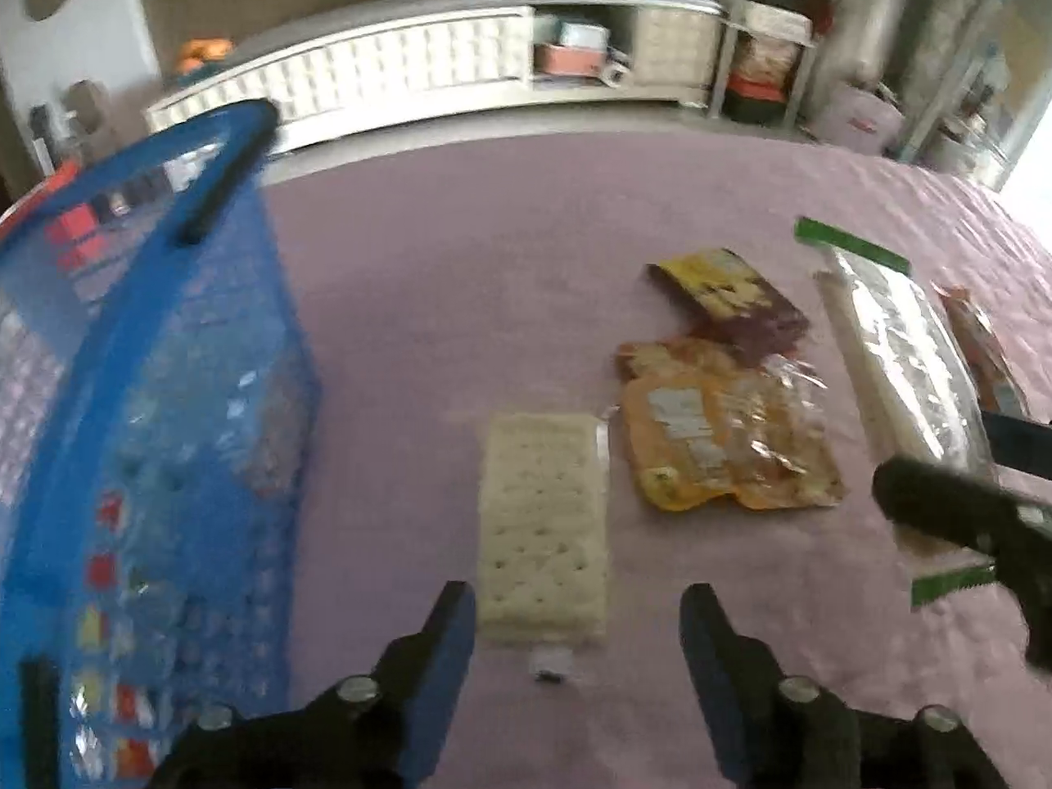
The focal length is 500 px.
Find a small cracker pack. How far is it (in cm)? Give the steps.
Position in the image: (544, 523)
Edges: (541, 681), (545, 413)
Size in pixels = sqrt((545 - 541)^2 + (681 - 413)^2) = 268 px
True size ≈ 9.1 cm
Distance = focal length * true size / size in pixels = 500 * 9.1 / 268 = 17.0 cm
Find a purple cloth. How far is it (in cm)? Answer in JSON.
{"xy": [486, 281], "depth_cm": 23.2}
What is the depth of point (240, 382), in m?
0.122
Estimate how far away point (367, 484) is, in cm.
17.8
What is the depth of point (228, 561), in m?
0.114
